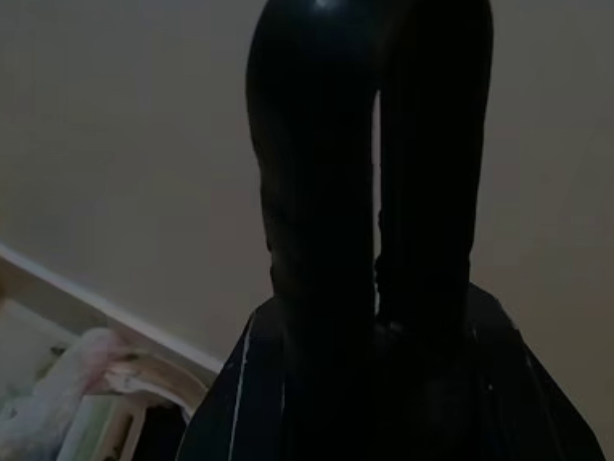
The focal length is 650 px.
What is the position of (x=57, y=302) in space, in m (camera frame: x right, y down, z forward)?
(-0.313, 0.089, 0.825)

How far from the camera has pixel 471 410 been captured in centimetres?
7.4

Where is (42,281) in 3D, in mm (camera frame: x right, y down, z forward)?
(-330, 63, 820)

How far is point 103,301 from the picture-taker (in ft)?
2.581

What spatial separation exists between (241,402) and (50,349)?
82.2cm

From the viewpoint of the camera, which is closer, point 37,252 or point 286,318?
point 286,318

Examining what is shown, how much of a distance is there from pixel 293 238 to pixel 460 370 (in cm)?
2.7

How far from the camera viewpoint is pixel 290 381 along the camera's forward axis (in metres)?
0.072

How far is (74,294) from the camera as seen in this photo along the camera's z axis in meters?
0.799

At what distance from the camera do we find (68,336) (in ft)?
2.741

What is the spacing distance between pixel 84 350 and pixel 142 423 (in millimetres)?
106

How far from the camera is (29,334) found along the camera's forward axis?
83.8 cm

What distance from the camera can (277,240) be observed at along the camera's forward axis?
6.4 centimetres

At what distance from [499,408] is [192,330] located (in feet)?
2.230

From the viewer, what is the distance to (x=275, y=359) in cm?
7.7

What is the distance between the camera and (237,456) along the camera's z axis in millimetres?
66

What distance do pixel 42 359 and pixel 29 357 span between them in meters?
0.017

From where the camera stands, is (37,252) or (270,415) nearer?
(270,415)

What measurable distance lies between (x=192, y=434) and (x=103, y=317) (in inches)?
29.86

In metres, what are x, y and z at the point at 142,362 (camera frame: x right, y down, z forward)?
(-0.184, 0.146, 0.742)
